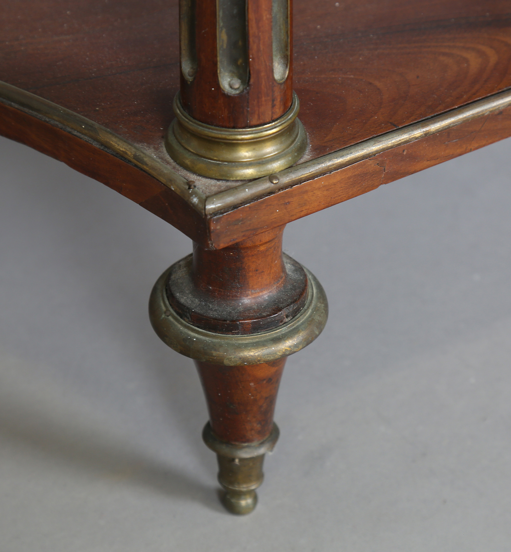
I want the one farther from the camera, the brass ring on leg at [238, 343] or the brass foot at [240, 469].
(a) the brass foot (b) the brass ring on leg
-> a
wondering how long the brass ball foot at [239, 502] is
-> 15 millimeters
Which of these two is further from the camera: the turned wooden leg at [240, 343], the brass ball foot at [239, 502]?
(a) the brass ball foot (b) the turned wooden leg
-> a
